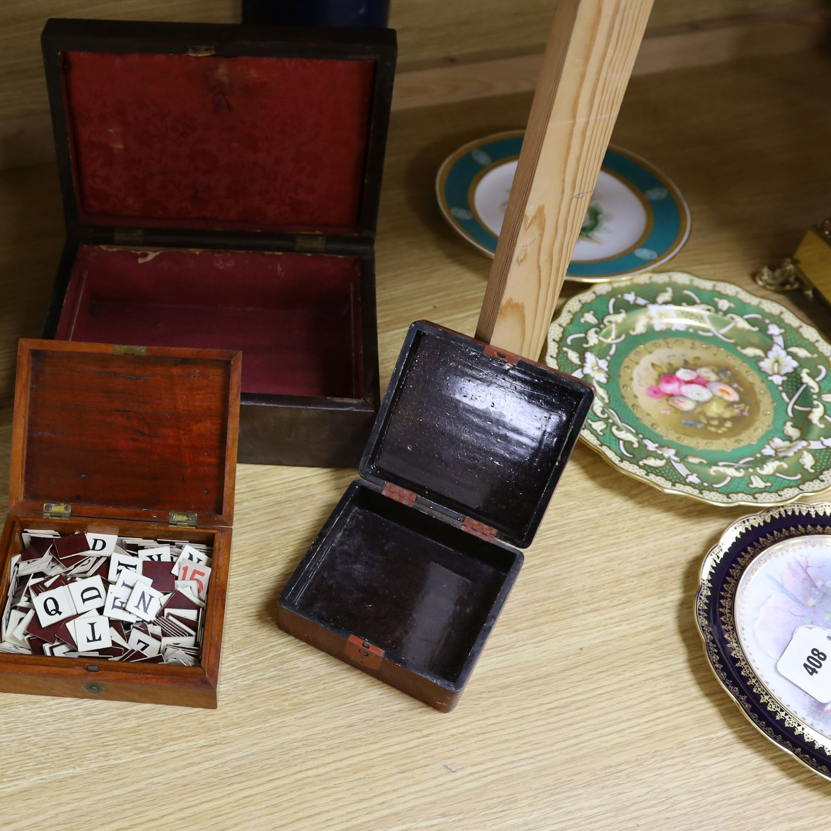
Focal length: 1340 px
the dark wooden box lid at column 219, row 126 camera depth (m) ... 1.06
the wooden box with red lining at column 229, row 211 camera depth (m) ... 1.11
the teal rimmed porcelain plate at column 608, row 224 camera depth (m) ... 1.17
